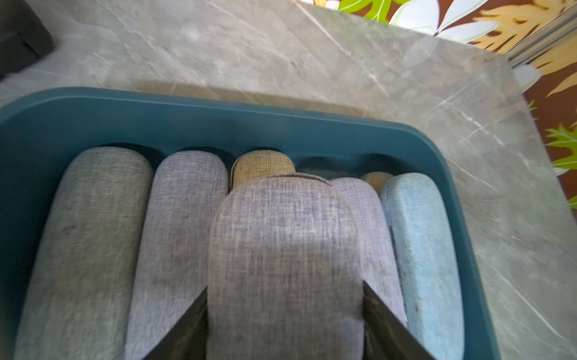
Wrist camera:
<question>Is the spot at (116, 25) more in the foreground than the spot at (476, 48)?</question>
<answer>yes</answer>
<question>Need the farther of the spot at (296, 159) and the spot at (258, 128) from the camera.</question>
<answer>the spot at (296, 159)</answer>
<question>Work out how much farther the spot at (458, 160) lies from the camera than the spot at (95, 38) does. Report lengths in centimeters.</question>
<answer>9.9cm</answer>
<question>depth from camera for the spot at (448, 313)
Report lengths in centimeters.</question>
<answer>16.0cm</answer>
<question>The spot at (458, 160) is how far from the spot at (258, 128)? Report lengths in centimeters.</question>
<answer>32.4cm</answer>
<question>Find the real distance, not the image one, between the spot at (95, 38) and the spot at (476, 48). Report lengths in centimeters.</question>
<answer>64.4cm</answer>
